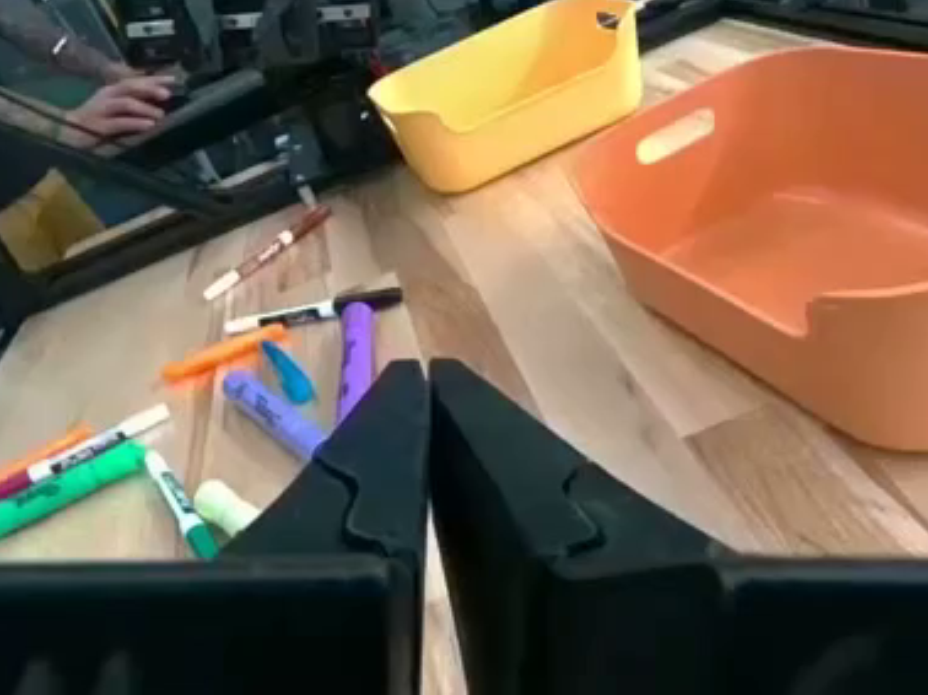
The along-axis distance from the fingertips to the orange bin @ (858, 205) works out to 275 mm.
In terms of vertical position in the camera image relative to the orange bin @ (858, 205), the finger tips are further down.
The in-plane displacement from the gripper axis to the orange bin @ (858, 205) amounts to 233 mm to the right and 58 mm down.
